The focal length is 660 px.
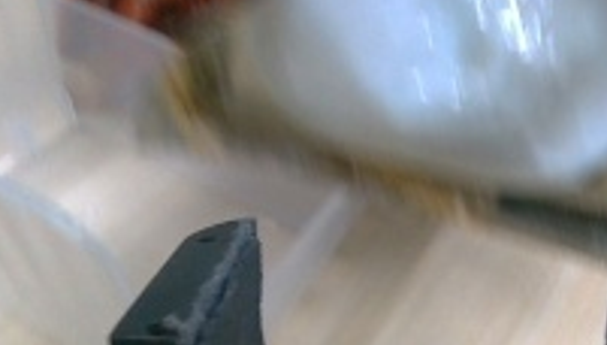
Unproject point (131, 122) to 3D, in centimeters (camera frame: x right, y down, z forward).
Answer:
(-6.7, -1.9, 27.1)

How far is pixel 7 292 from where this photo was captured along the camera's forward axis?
0.20 metres

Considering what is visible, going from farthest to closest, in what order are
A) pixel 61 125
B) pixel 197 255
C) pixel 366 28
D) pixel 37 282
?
pixel 61 125
pixel 37 282
pixel 366 28
pixel 197 255

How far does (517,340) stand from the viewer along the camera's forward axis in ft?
0.73

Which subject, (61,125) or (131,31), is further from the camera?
(61,125)

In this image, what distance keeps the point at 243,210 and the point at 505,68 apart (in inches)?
5.56

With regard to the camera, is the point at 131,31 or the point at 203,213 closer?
the point at 131,31

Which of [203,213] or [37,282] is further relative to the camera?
[203,213]

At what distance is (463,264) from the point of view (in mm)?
246

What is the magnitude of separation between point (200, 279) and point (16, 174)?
0.685 ft

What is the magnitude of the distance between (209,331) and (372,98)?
81 mm

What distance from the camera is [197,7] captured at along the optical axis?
0.25 metres

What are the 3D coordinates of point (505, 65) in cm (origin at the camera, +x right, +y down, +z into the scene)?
(4.4, -2.3, 14.1)

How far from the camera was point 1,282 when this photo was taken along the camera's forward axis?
20.0 centimetres

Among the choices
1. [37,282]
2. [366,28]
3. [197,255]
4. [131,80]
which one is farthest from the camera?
[131,80]

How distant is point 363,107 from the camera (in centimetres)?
14.3

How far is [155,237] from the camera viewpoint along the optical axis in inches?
9.73

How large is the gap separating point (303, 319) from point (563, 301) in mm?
99

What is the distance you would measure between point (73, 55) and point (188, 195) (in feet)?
0.22

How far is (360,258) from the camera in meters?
0.25

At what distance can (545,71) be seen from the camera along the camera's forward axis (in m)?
0.14

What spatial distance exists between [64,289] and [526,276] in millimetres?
164

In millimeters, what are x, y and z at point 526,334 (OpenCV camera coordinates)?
(81, 58, 225)
